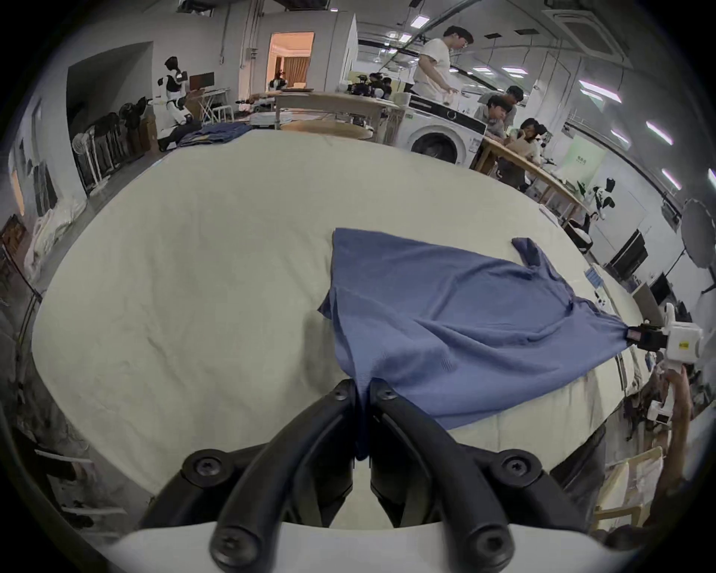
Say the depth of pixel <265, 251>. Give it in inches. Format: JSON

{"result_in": 11.1}

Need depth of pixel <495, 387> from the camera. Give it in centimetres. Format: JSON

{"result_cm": 20.1}

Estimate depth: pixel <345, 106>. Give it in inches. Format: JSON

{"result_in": 41.5}

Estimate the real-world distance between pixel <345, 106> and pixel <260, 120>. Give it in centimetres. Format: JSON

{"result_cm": 243.6}

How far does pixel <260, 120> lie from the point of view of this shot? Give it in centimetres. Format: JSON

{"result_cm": 241.1}

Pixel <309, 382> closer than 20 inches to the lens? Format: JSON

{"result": true}

